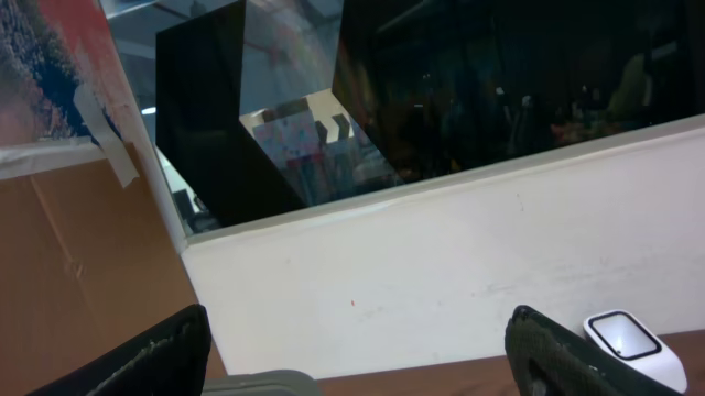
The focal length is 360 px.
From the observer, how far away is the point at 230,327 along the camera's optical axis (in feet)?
2.72

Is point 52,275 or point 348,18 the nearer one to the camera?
point 52,275

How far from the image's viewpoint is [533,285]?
2.241 ft

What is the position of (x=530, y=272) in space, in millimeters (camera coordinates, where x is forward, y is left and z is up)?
(679, -334, -141)

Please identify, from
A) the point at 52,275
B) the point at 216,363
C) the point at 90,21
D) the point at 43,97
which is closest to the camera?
the point at 52,275

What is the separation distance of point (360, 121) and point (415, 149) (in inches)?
4.81

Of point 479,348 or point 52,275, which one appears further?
point 479,348

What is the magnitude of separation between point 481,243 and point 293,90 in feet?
1.57

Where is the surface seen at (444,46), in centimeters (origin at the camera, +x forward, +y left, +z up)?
(65.7, -16.4, 28.0)

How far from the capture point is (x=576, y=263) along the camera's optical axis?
66.1 centimetres

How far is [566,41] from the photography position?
2.043ft

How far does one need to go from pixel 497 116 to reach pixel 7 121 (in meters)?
0.79

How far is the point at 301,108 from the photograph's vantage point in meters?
0.73

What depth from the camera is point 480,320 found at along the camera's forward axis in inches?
28.23

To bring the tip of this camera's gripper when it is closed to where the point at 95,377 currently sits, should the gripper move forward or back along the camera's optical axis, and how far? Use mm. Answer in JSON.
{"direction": "back", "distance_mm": 36}

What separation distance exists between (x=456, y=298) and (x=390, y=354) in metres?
0.19

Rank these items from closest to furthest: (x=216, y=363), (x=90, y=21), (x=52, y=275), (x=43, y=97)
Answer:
(x=52, y=275), (x=43, y=97), (x=90, y=21), (x=216, y=363)

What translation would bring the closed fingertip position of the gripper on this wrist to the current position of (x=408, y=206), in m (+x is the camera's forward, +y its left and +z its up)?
(0.596, -0.103, 0.019)

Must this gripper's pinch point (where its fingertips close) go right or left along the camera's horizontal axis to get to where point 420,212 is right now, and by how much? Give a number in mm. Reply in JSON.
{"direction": "right", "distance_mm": 126}

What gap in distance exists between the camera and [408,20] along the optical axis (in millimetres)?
657

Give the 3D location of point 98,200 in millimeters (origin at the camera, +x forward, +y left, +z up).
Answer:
(630, 456, -4)

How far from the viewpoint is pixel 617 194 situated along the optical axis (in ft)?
2.05

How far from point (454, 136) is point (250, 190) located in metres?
0.44

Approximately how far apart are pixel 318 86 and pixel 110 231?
47.0cm

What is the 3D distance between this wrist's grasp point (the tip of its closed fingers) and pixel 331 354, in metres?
0.77

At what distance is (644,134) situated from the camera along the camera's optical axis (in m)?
0.62
